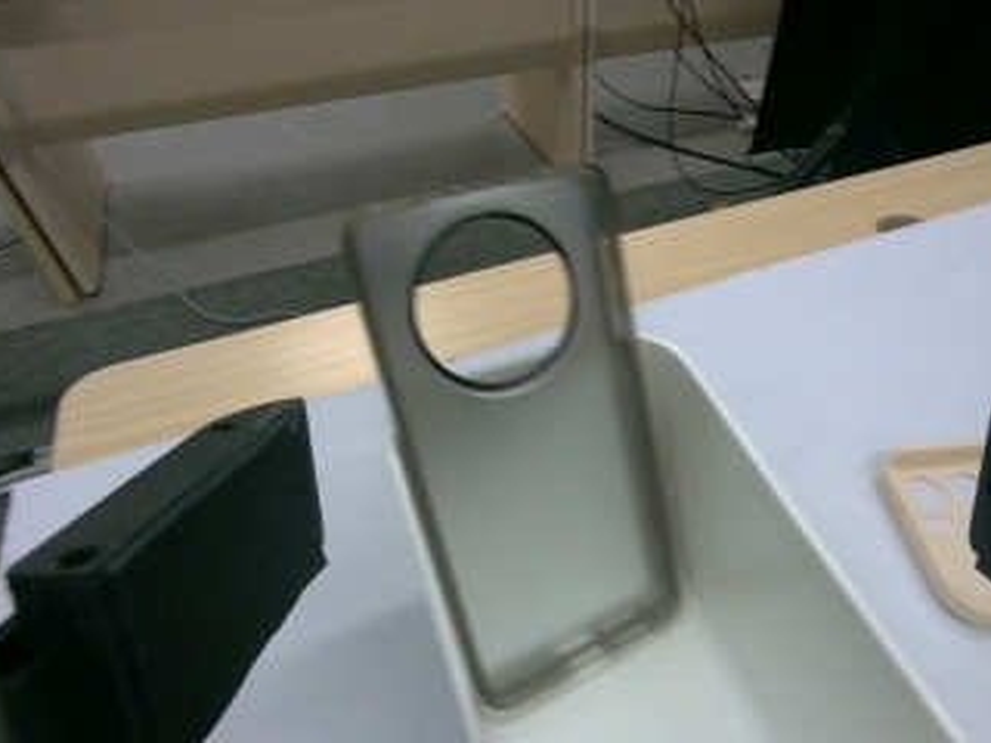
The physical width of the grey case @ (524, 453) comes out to 8.0 centimeters.
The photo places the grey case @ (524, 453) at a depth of 21.0 centimeters.
